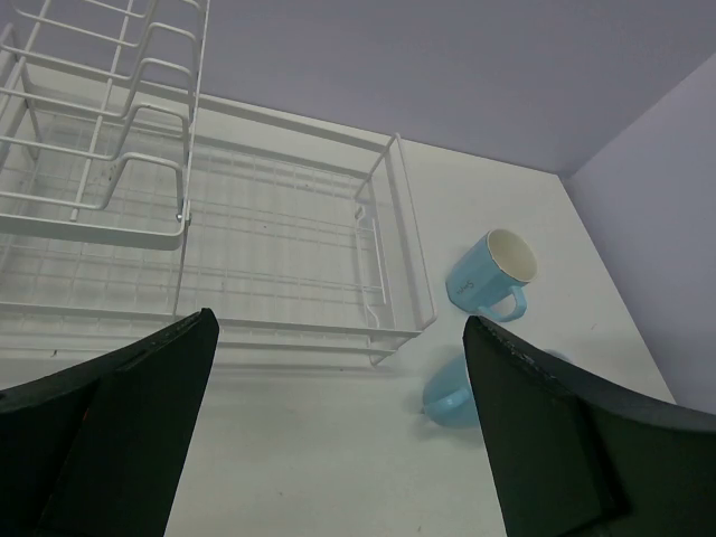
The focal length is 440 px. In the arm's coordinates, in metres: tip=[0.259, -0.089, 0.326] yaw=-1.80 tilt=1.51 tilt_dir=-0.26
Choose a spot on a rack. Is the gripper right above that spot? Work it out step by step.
Rack: at (142, 217)
Going straight down, the gripper lands at: (199, 479)
Error right in the image ≈ -0.118 m
Error up in the image ≈ 0.259 m
Image right, in the arm's axes = (cos(yaw), sin(yaw)) = (cos(-1.80), sin(-1.80)) = (-0.227, -0.974)
Image up, in the arm's axes = (-sin(yaw), cos(yaw)) = (0.974, -0.227)
Move = error right × image right + error up × image up = -0.118 × (-0.227, -0.974) + 0.259 × (0.974, -0.227) = (0.279, 0.056) m
Goal = tip + move = (0.259, -0.089) + (0.279, 0.056) = (0.538, -0.033) m
Length of the move = √(0.279² + 0.056²) = 0.285 m
Lined up (within 0.02 m)? 0.285 ≥ 0.02, so no
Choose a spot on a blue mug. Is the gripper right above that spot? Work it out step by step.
Blue mug: at (498, 265)
Going straight down, the gripper lands at: (199, 479)
Error right in the image ≈ 0.285 m
Error up in the image ≈ 0.245 m
Image right, in the arm's axes = (cos(yaw), sin(yaw)) = (cos(-1.80), sin(-1.80)) = (-0.227, -0.974)
Image up, in the arm's axes = (-sin(yaw), cos(yaw)) = (0.974, -0.227)
Move = error right × image right + error up × image up = 0.285 × (-0.227, -0.974) + 0.245 × (0.974, -0.227) = (0.174, -0.333) m
Goal = tip + move = (0.259, -0.089) + (0.174, -0.333) = (0.433, -0.422) m
Length of the move = √(0.174² + (-0.333)²) = 0.376 m
Lined up (within 0.02 m)? 0.376 ≥ 0.02, so no
